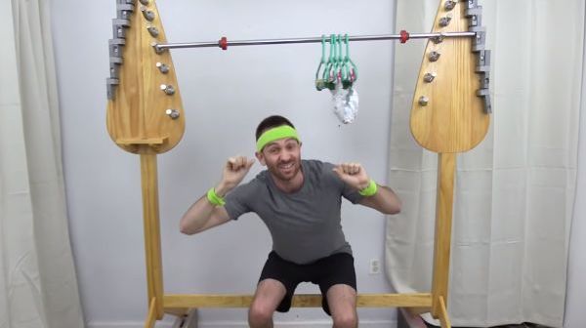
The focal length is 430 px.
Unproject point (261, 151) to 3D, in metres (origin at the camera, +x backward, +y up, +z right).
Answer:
(-1.44, 0.04, -0.11)

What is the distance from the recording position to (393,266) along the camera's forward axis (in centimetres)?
197

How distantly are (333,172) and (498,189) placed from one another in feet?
2.74

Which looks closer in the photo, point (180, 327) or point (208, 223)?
point (208, 223)

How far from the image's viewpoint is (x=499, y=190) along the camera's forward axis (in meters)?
1.87

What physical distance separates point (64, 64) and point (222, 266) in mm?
1148

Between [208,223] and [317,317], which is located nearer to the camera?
[208,223]

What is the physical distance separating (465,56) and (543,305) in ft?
4.24

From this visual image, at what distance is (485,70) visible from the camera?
4.65 ft

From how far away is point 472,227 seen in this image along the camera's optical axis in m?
1.88

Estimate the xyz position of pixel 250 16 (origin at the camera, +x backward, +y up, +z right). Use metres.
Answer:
(-1.83, 0.64, -0.18)

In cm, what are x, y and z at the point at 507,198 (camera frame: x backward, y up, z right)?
(-188, -15, 94)

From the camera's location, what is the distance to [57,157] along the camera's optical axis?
1.85 m

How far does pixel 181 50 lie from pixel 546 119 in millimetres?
1609

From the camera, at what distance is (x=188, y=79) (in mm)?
1875

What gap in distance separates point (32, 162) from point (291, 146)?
106cm

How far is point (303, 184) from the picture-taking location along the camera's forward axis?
151 centimetres

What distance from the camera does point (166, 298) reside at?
65.0 inches

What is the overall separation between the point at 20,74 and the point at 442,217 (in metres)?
1.66

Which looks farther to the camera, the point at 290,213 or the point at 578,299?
the point at 578,299

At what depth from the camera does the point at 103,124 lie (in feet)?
6.30
